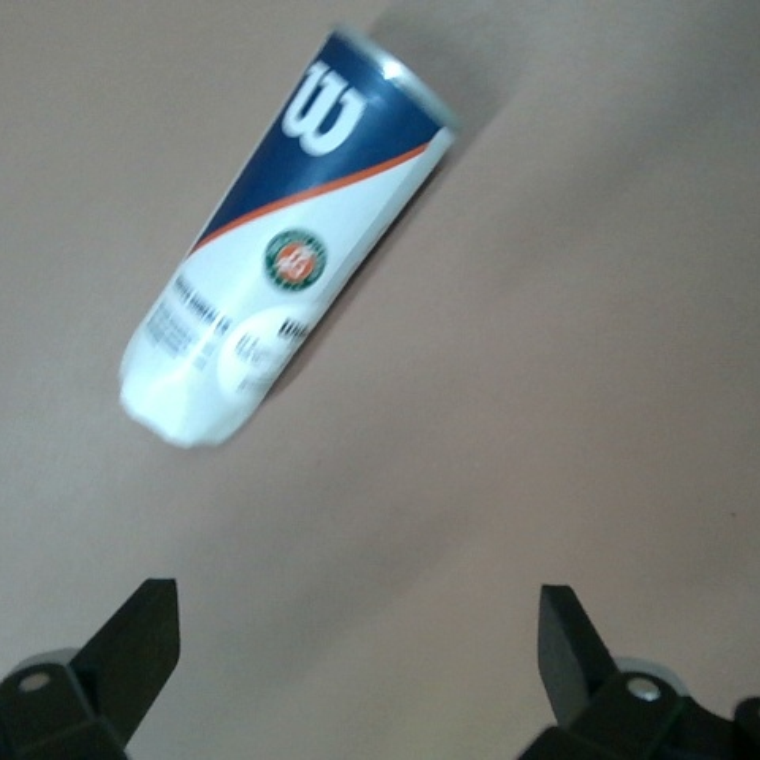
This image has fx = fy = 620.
tcp to the can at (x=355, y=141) along the approach axis, how far
Give it in cm. Format: JSON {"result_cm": 11.0}
